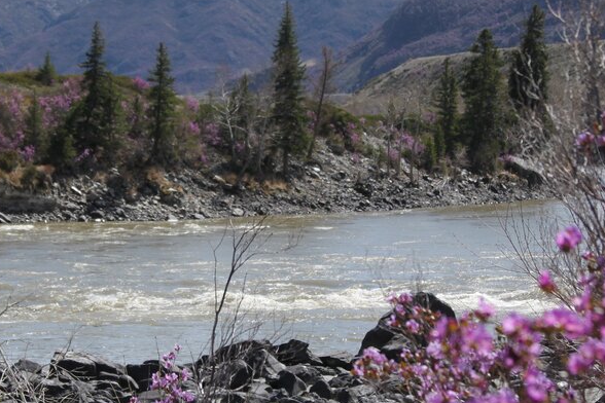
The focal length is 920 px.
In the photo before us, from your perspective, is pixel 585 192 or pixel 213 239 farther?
pixel 213 239

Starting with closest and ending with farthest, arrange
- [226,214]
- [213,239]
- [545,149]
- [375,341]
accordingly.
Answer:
1. [545,149]
2. [375,341]
3. [213,239]
4. [226,214]

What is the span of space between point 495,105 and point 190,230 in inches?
1410

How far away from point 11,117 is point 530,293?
118 feet

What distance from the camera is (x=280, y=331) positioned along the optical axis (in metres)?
16.5

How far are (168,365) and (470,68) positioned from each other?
67579mm

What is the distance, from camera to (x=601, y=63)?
535 centimetres

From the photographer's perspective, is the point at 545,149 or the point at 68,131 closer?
the point at 545,149

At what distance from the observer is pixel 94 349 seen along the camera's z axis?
1605 centimetres

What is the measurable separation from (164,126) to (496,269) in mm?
28408

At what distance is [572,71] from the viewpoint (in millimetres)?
6225

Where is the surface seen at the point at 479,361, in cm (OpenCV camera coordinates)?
(59, 53, 319)

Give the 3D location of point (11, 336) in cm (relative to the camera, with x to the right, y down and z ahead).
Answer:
(-543, 254, 1685)

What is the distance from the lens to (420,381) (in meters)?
3.54

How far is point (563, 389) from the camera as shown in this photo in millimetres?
4522

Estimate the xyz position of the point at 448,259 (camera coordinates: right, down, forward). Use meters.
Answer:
(4.32, 1.73, 28.32)

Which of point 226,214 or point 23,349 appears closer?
point 23,349

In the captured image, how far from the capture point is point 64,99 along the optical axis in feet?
177

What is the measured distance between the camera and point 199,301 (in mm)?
20643

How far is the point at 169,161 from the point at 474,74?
2861 centimetres

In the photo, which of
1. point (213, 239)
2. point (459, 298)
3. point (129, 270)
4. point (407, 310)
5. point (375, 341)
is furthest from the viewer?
point (213, 239)

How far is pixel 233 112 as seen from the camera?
57.6m

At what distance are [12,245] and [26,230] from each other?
572 cm
